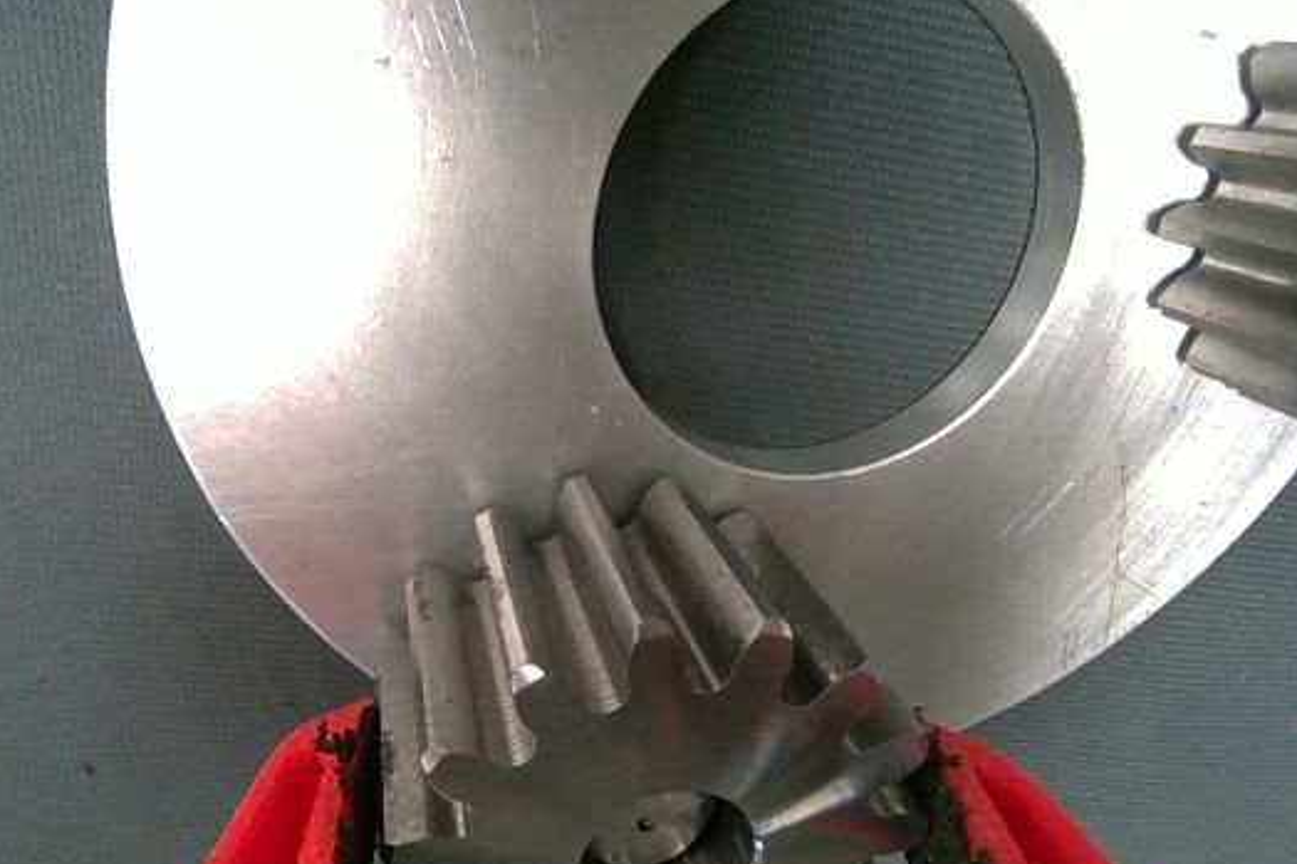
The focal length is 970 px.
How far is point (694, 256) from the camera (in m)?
0.099
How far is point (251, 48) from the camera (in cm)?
7.6
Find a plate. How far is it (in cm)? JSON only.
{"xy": [362, 283], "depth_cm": 8.6}
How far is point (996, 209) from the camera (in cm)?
10.1
